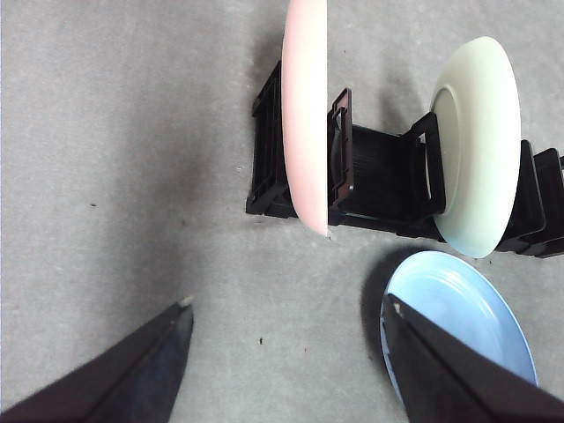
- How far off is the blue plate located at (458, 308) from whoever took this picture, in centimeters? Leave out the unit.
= 43.9
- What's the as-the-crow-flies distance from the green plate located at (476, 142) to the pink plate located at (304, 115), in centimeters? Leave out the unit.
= 14.6
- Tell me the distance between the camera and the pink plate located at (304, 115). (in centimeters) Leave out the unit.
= 23.8
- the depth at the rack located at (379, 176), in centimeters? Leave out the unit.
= 44.5
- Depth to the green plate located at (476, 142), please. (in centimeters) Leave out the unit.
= 30.1
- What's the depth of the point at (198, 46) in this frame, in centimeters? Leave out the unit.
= 42.1
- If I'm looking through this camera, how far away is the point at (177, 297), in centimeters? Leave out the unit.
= 33.7
